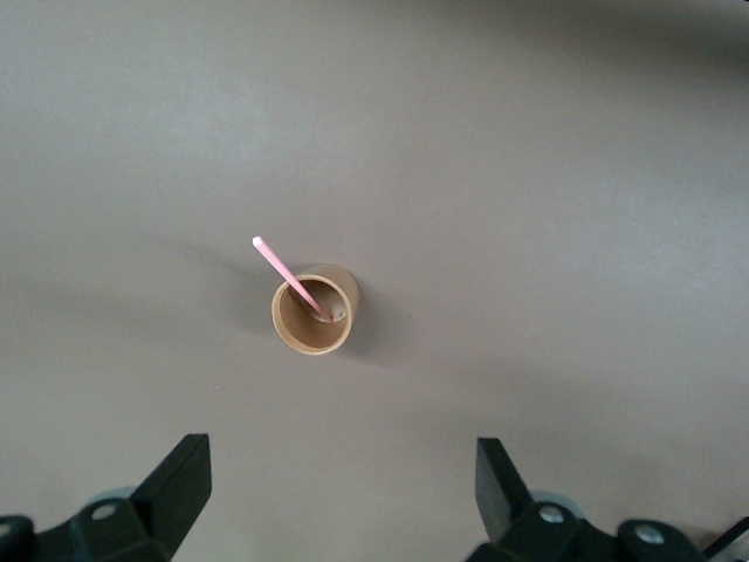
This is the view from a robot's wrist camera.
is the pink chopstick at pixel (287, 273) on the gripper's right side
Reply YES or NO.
NO.
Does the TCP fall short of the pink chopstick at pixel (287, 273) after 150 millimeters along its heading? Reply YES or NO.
YES.
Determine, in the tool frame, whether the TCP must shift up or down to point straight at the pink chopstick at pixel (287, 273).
Up.
